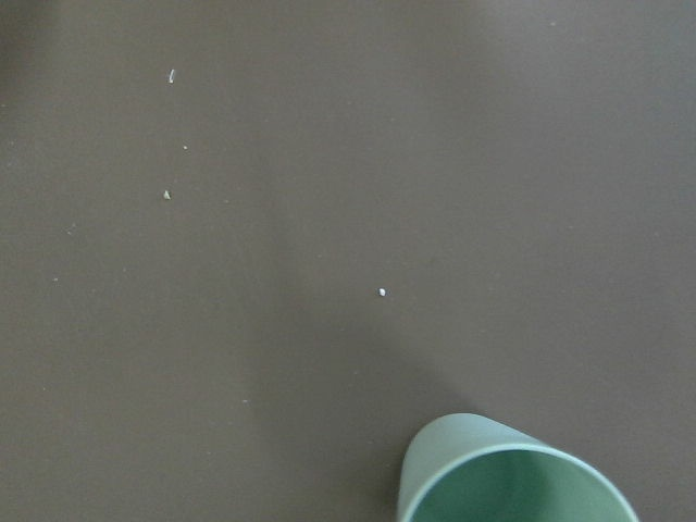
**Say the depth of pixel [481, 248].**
The estimated depth of pixel [481, 248] from the camera is 0.254 metres.

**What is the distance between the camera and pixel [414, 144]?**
From the viewpoint of this photo, pixel [414, 144] is 0.258 metres away.

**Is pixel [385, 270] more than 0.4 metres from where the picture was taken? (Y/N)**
N.

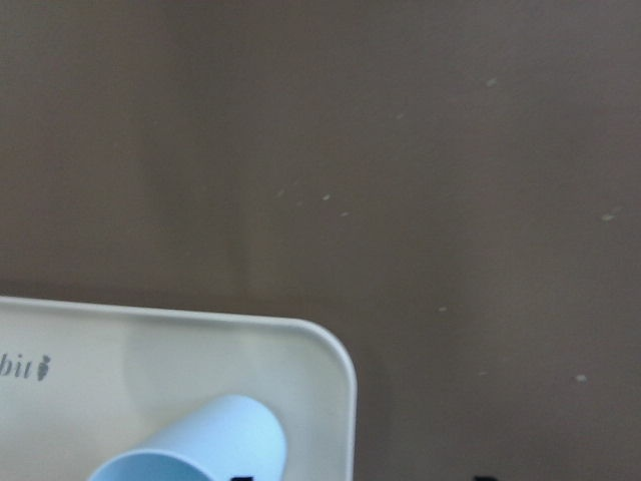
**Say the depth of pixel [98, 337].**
The estimated depth of pixel [98, 337] from the camera is 0.273 metres.

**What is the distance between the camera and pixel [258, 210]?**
From the viewpoint of this photo, pixel [258, 210] is 0.250 metres away.

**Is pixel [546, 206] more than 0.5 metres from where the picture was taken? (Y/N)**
N.

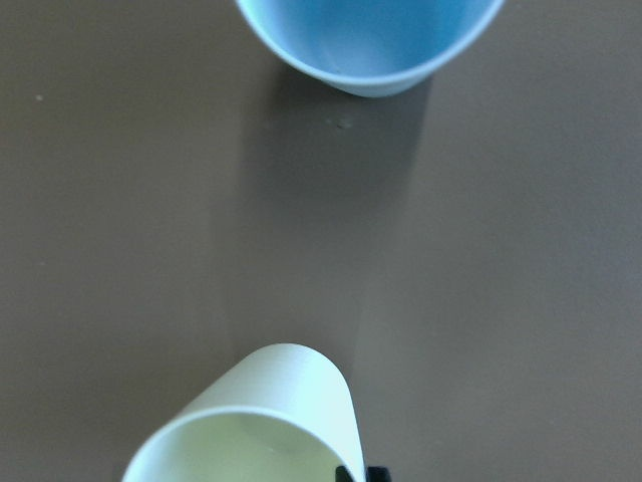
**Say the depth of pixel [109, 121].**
The estimated depth of pixel [109, 121] from the camera is 0.218 metres.

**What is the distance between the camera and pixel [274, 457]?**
From the viewpoint of this photo, pixel [274, 457] is 0.206 metres away.

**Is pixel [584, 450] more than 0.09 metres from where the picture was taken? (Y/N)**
Y.

